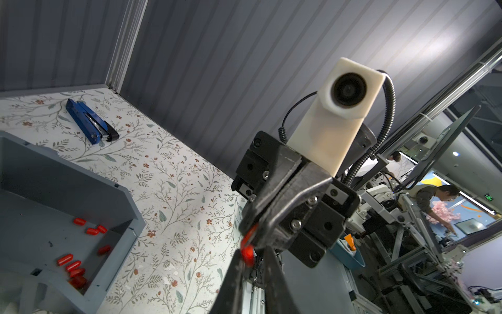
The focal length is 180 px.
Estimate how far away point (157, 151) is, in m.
0.608
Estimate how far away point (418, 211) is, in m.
0.574
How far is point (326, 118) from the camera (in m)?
0.140
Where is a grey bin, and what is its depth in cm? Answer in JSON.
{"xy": [51, 192], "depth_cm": 31.6}
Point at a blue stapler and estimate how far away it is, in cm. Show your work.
Pixel: (96, 129)
Edges: (82, 130), (96, 115)
Size in pixels = √((96 - 82)² + (130 - 115)²) = 21 px
Physical size ≈ 5.7 cm
Depth = focal length × physical size / size in pixels = 180 × 5.7 / 21 = 48.9 cm
